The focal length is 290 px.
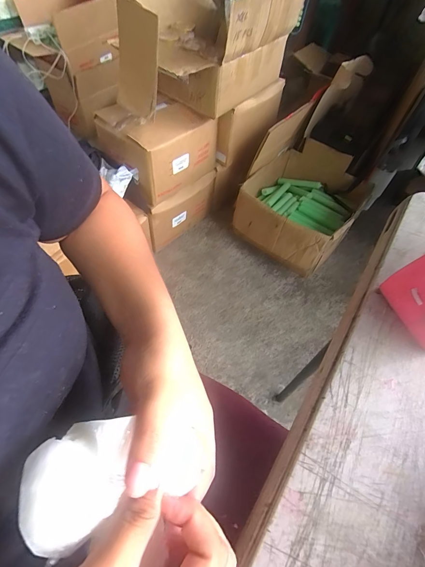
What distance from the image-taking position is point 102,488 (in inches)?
6.50

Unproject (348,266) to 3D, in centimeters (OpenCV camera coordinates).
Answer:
(67.5, -8.2, 145.5)

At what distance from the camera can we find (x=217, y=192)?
5.247ft

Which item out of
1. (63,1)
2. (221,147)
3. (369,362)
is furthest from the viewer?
(63,1)

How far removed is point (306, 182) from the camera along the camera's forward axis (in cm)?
136.6

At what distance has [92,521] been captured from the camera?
158 millimetres

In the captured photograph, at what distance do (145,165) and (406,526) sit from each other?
988 millimetres

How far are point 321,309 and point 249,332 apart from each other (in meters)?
0.311

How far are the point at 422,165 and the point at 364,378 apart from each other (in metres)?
1.576

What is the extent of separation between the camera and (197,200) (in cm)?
122.8

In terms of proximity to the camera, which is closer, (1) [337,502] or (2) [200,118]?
(1) [337,502]

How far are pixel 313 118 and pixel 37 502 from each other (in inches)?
58.15

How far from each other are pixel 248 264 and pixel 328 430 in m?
1.027

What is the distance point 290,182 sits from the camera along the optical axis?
139.3cm

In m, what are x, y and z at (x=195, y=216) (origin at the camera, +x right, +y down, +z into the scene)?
(-0.074, -0.291, 1.272)

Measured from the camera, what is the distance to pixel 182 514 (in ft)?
0.524

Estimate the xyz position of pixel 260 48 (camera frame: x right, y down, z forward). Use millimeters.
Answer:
(148, -733, 916)

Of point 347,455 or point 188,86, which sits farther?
point 188,86

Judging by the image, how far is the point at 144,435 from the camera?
0.545 ft

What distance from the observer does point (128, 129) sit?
0.899 metres

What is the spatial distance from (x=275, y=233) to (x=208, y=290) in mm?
336

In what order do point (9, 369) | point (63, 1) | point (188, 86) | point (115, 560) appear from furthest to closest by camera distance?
1. point (63, 1)
2. point (188, 86)
3. point (9, 369)
4. point (115, 560)

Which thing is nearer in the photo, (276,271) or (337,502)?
(337,502)
